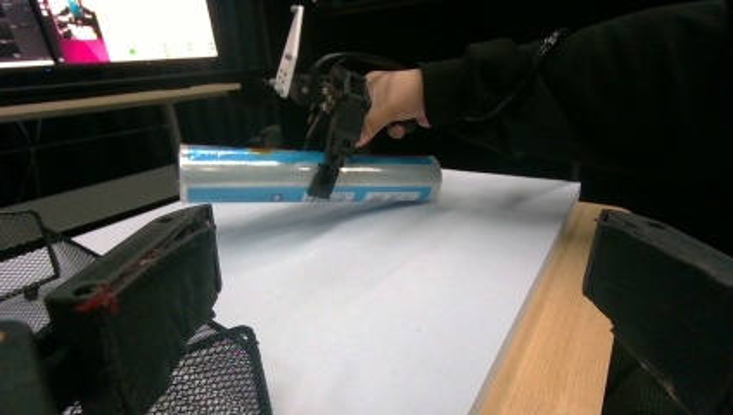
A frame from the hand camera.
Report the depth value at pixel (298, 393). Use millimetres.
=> 225mm
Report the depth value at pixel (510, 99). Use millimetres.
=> 381mm
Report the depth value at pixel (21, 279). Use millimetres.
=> 338mm
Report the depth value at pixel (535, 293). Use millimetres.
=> 326mm
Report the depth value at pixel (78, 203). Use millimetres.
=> 1819mm
